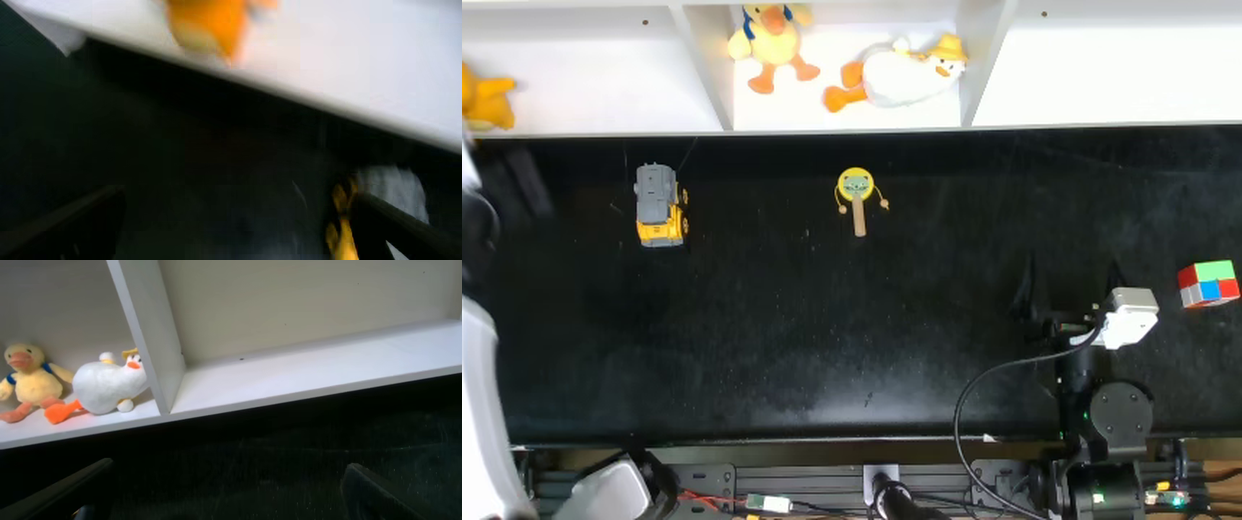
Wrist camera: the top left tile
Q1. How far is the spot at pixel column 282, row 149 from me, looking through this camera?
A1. That's 29.1cm.

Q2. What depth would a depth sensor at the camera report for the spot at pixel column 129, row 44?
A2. Roughly 23.7cm from the viewpoint.

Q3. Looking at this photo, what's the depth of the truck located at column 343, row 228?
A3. 24.3cm.

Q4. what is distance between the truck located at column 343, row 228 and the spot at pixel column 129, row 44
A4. It's about 29.1cm.

